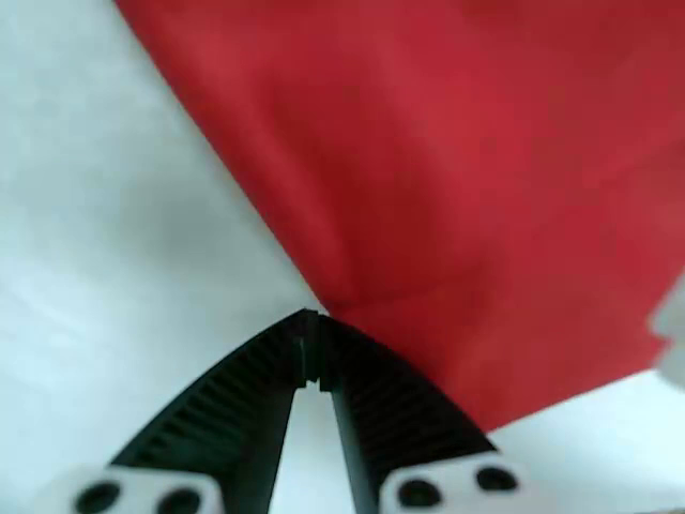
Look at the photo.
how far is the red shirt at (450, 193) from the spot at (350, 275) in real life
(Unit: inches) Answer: 1.4 inches
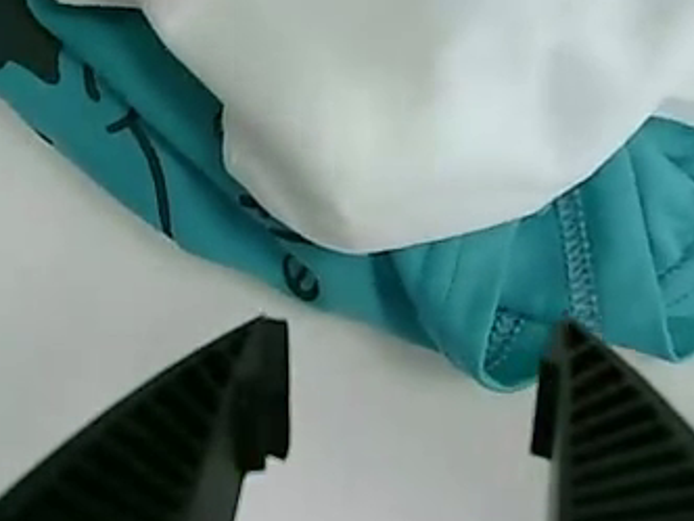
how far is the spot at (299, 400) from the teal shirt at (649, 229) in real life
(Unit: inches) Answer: 3.7 inches
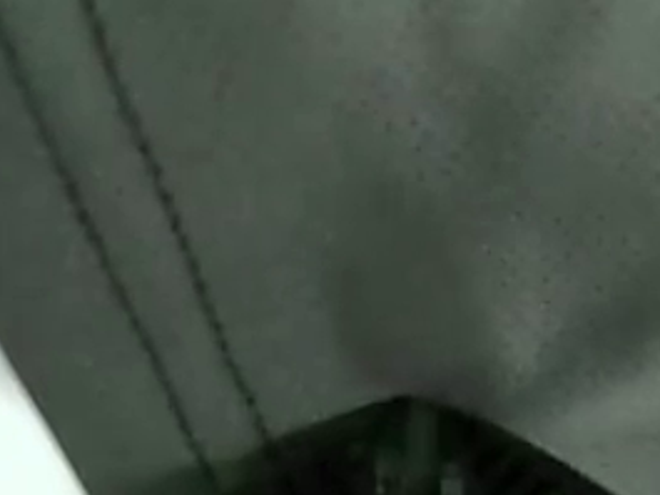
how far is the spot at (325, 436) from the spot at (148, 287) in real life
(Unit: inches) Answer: 0.9 inches
